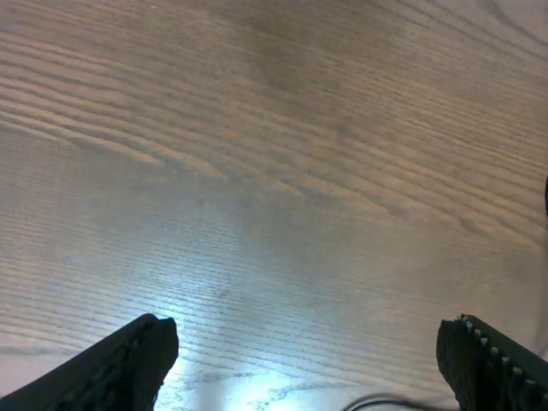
Let me know the depth of point (459, 55).
A. 9 centimetres B. 22 centimetres C. 36 centimetres D. 14 centimetres
Answer: C
From where this photo was taken, how far away is point (521, 185)?
A. 25 centimetres B. 38 centimetres C. 56 centimetres D. 84 centimetres
Answer: B
Report the depth value at point (208, 151).
A. 35 centimetres B. 73 centimetres
Answer: A
Find the depth of point (86, 74).
A. 20 centimetres B. 34 centimetres
Answer: B
Give me the depth of point (518, 51).
A. 37 centimetres B. 67 centimetres
Answer: A
how far away is point (208, 151) from point (521, 185)
A. 113 centimetres B. 61 centimetres C. 210 centimetres D. 33 centimetres
Answer: D
how far is it point (86, 74) to point (491, 156)
A. 20 centimetres B. 40 centimetres
Answer: B
